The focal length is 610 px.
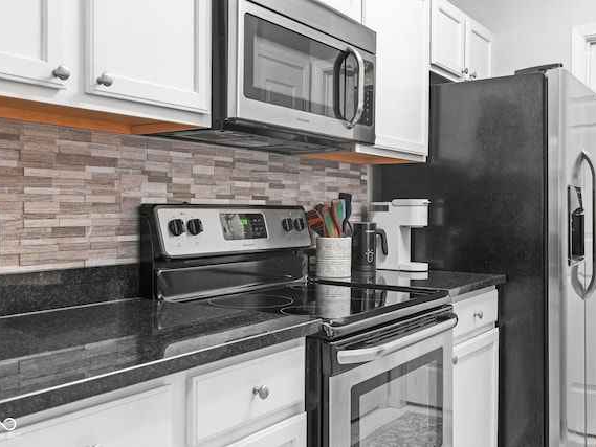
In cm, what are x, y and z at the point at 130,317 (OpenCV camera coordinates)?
(-39, 22, 145)

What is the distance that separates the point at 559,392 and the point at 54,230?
1987mm

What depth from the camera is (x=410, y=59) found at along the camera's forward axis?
2510 millimetres

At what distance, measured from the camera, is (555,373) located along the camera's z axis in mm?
2425

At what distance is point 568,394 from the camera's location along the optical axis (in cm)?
249

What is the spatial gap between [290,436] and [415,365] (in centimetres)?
58

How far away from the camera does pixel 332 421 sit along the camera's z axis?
145 centimetres

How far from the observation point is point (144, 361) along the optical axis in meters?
1.03

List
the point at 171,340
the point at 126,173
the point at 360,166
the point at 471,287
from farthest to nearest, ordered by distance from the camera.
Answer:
1. the point at 360,166
2. the point at 471,287
3. the point at 126,173
4. the point at 171,340

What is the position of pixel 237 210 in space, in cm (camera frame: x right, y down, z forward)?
(-20, -4, 204)

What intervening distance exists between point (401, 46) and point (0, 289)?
1722mm

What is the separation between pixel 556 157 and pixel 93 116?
1782mm

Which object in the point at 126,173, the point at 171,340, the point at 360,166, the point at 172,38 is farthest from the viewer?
the point at 360,166

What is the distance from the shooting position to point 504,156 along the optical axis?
2.55m

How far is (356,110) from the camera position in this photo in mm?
2034

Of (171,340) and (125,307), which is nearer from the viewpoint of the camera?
(171,340)

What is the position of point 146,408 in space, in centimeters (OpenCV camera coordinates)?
(-26, 32, 106)

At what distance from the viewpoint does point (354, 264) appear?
258 centimetres

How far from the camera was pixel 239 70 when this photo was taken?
1626 mm

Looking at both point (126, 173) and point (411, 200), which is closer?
point (126, 173)

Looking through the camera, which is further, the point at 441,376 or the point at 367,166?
the point at 367,166

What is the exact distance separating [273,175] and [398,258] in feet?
2.19

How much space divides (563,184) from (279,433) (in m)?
1.67
